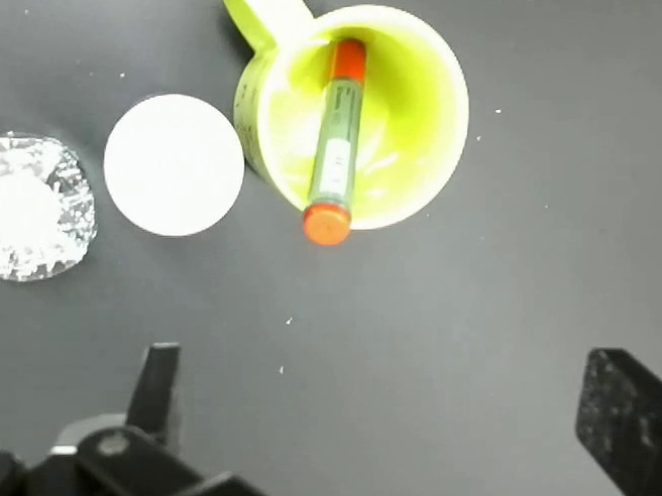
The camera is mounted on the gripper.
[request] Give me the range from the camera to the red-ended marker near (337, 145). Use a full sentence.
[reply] The depth of the red-ended marker near (337, 145) is 30.3 cm.
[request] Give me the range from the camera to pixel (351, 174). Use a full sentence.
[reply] The depth of pixel (351, 174) is 29.5 cm.
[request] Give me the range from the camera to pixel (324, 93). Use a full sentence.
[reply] The depth of pixel (324, 93) is 36.2 cm.
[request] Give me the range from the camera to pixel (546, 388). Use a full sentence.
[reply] The depth of pixel (546, 388) is 46.3 cm.
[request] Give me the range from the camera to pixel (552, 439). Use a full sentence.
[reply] The depth of pixel (552, 439) is 47.2 cm.
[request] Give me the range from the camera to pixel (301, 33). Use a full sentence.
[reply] The depth of pixel (301, 33) is 28.9 cm.
